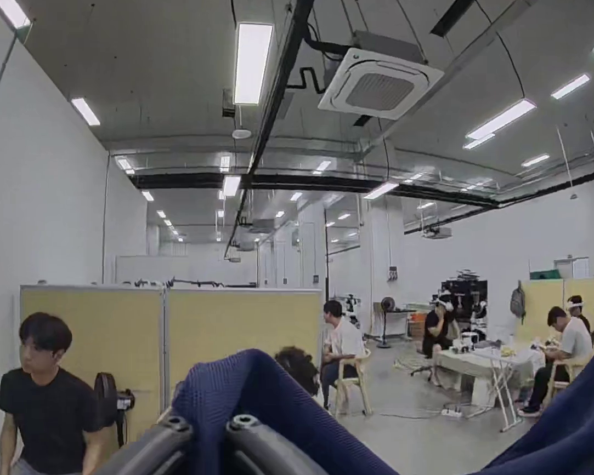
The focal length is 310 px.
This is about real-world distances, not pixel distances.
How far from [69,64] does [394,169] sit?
750.7cm

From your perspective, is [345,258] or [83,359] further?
[345,258]

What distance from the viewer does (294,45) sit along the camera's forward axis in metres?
2.733

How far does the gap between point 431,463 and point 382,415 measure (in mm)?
1128

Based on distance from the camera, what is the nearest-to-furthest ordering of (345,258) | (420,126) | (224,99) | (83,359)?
1. (83,359)
2. (224,99)
3. (420,126)
4. (345,258)

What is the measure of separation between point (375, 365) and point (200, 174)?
16.837 feet

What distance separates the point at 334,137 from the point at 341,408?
6438 millimetres

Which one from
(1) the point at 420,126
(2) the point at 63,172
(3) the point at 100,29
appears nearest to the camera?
(2) the point at 63,172

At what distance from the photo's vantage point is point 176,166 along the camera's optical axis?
251.78 inches

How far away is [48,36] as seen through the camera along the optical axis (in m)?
3.168

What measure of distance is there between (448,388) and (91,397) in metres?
4.350

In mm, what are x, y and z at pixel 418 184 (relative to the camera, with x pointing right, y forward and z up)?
(3297, 8063, 1423)

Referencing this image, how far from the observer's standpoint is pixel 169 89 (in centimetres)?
535.5

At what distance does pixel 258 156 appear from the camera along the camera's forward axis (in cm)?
559.0

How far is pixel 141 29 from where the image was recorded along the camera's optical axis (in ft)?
12.360

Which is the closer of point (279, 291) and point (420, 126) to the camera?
point (279, 291)

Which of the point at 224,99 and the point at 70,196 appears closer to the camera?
the point at 70,196

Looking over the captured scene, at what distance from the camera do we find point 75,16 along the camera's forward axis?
3.045 meters

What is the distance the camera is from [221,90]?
5.673 m

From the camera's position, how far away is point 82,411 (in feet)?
3.002

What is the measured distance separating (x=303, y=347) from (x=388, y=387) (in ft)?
9.514

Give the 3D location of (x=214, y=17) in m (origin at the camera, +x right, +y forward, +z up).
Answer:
(-0.981, 3.874, 3.355)

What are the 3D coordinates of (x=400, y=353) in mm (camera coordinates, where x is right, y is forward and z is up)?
(2231, 6005, -2271)
